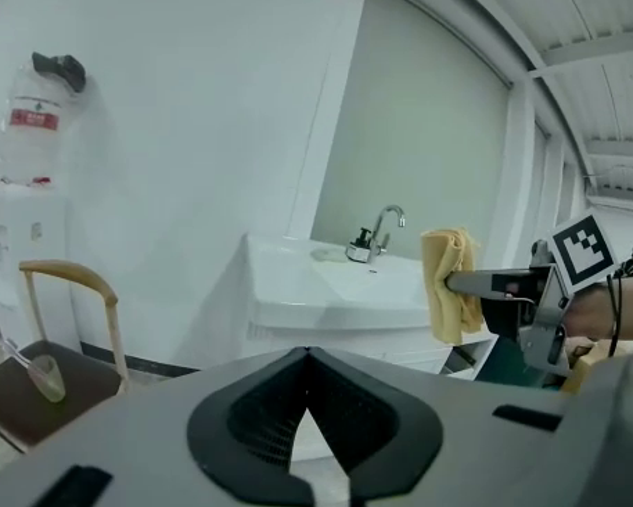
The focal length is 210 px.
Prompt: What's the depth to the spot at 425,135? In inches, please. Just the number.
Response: 42.2

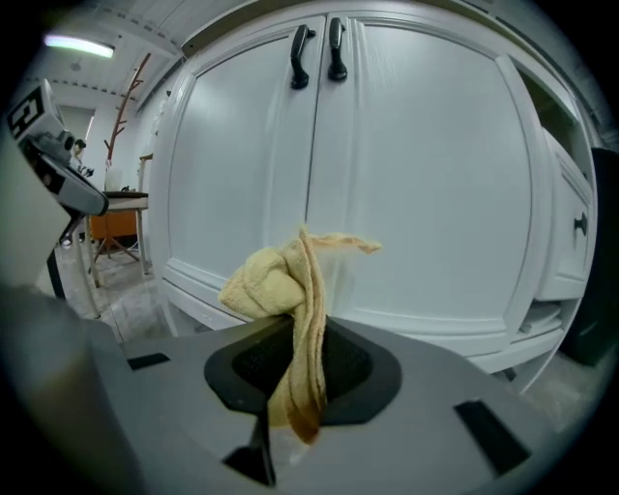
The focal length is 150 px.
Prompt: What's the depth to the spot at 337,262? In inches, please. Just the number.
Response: 4.6

